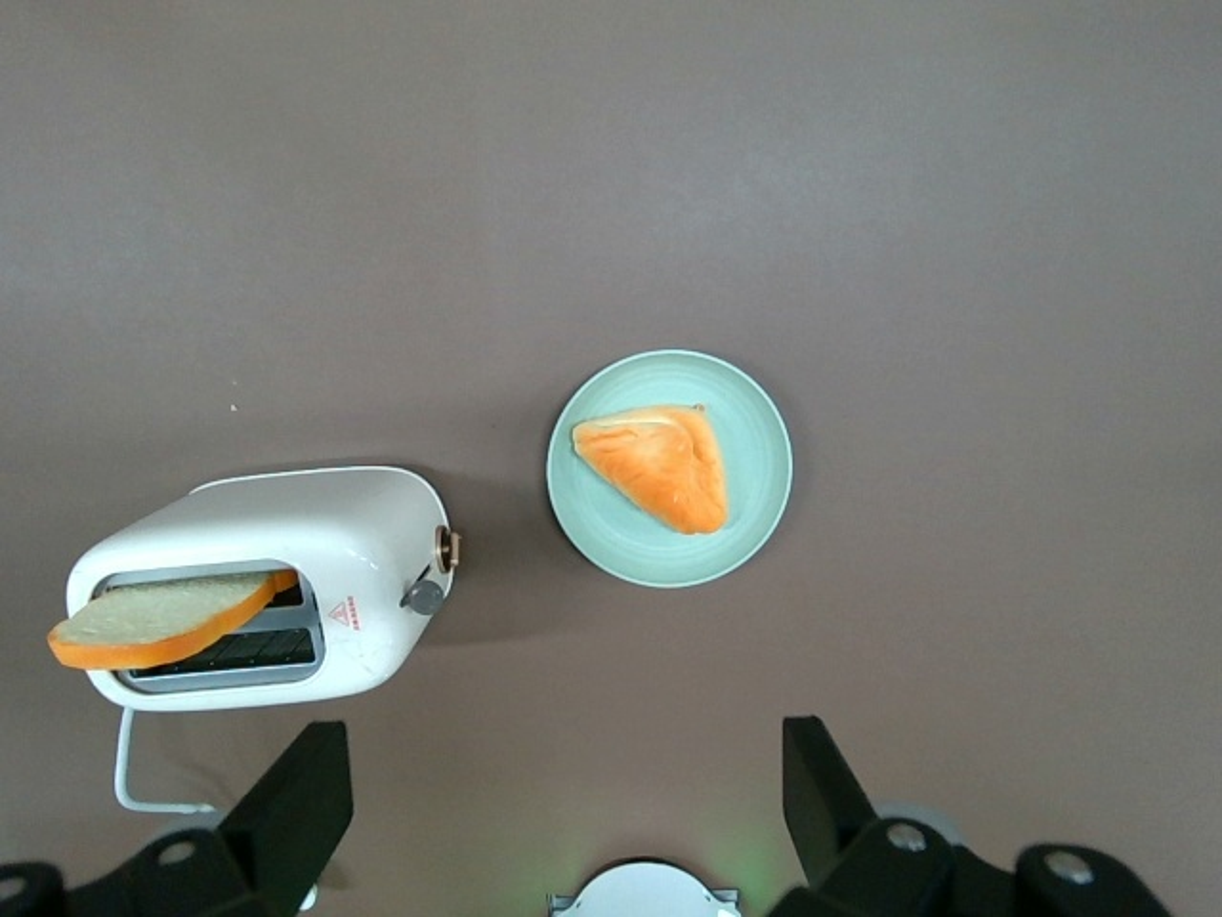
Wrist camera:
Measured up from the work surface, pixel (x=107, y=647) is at 9 inches.
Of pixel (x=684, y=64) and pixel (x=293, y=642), pixel (x=684, y=64) is lower.
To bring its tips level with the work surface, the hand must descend 18 inches.
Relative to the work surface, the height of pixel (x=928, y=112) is 0 inches.
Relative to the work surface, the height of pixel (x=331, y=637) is 6 inches.
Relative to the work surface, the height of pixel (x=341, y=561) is 6 inches.
